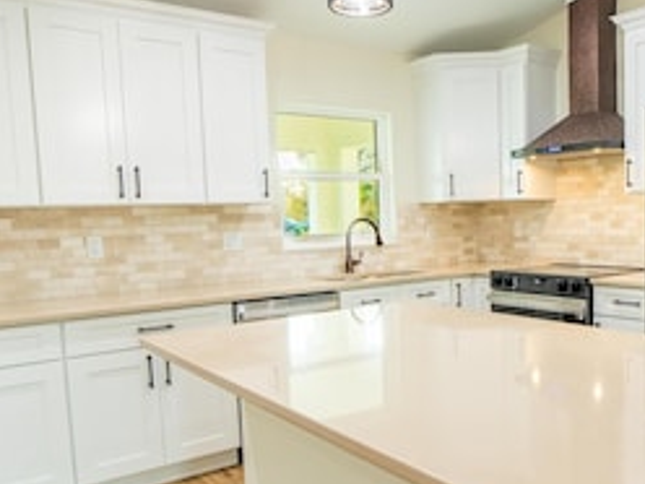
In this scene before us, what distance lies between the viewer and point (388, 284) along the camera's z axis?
4009mm

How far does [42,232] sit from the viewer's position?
3.67m

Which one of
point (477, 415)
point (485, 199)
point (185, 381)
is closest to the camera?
point (477, 415)

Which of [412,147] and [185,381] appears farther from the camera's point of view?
[412,147]

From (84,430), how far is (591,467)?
9.16 feet

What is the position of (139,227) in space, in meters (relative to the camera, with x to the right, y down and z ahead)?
(-0.96, -0.07, 3.91)

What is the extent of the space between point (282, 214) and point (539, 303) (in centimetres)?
175

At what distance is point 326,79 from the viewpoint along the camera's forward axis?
448 cm

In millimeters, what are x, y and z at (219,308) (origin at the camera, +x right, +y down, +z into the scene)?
(-476, 350, 3459)

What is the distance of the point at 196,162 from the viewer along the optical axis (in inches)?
147

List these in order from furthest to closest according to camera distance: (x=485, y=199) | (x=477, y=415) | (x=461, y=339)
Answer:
(x=485, y=199) > (x=461, y=339) > (x=477, y=415)

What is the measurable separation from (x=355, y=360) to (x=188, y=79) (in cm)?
243

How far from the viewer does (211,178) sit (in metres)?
3.77

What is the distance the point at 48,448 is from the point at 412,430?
2489 mm

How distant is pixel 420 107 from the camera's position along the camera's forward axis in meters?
4.73

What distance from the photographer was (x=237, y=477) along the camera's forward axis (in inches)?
135

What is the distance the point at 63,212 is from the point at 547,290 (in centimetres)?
269

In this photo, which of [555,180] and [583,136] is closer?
[583,136]

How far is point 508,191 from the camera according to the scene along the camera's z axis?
4335mm

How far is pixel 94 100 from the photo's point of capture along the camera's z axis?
3.49m

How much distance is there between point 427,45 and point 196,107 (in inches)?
74.3

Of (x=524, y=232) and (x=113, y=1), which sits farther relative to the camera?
(x=524, y=232)

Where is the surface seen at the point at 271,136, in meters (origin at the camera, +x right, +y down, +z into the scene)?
(-0.26, -0.65, 4.24)
